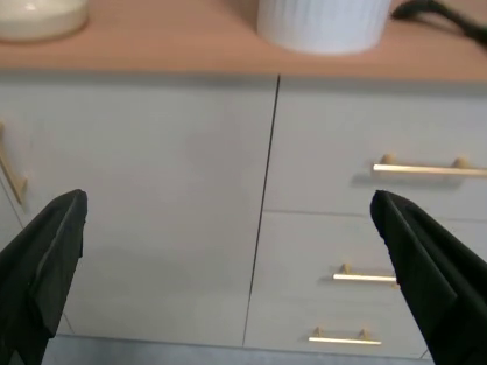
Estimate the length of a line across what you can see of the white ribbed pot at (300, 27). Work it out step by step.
Real size: about 12.7 cm
Edge pixels: (256, 27), (383, 27)
Size in the image = 383 - 256 = 127 px
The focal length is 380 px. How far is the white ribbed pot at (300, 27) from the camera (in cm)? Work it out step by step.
Distance from the camera = focal length * real size / size in the image = 380 * 12.7 / 127 = 38.0 cm
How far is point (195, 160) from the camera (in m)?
0.47
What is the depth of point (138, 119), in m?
0.44
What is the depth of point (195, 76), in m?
0.40
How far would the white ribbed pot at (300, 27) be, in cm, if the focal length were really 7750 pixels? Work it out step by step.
Distance from the camera = focal length * real size / size in the image = 7750 * 12.7 / 127 = 775.0 cm
